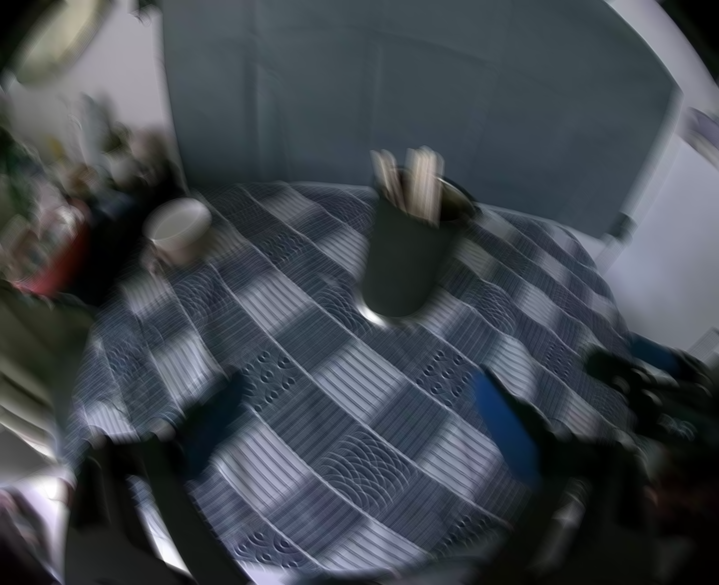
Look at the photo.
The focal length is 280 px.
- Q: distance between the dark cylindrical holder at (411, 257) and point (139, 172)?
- The estimated distance from point (139, 172) to the dark cylindrical holder at (411, 257) is 55 centimeters.
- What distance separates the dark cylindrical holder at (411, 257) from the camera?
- The dark cylindrical holder at (411, 257) has a depth from the camera of 26 centimeters.
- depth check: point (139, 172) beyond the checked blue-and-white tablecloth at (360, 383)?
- yes
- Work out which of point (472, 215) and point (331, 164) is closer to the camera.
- For point (472, 215) versus point (331, 164), closer to the camera is point (472, 215).
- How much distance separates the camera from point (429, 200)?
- The distance between the lens and point (429, 200) is 30 centimeters.
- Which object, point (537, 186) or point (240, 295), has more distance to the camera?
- Ranking point (537, 186) and point (240, 295) by depth, the farther comes out as point (537, 186).
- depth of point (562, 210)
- Point (562, 210) sits 54 centimeters from the camera.
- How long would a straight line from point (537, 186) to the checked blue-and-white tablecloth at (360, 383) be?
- A string stretched from point (537, 186) to the checked blue-and-white tablecloth at (360, 383) would measure 57 centimeters.
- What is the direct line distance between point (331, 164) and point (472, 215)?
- The direct distance between point (331, 164) and point (472, 215) works out to 33 centimeters.
